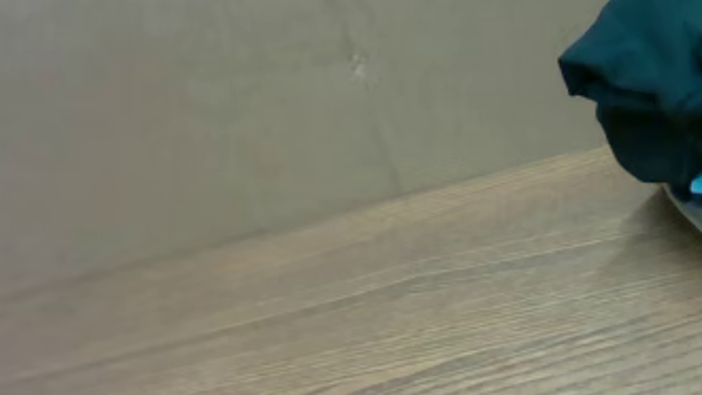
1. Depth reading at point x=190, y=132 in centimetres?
The depth is 65.2 cm.
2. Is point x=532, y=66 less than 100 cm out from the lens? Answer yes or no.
yes
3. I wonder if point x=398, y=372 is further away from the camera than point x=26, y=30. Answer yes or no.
no
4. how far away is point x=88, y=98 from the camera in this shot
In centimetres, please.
64.9 cm from the camera.
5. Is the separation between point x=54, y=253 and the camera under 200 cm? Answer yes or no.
yes
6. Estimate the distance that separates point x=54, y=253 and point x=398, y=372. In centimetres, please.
Somewhere around 45.2 cm.
